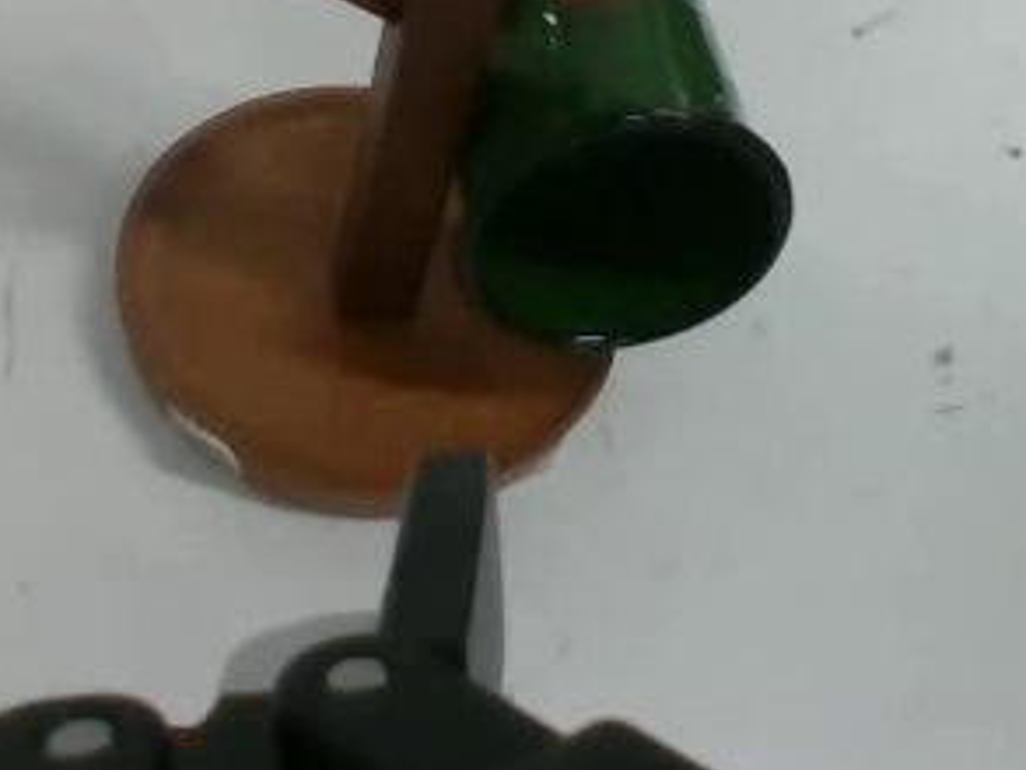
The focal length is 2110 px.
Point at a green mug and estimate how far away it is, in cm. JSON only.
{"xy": [625, 218], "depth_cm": 59.8}
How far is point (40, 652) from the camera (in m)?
0.556
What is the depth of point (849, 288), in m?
0.699
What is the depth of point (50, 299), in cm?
61.9
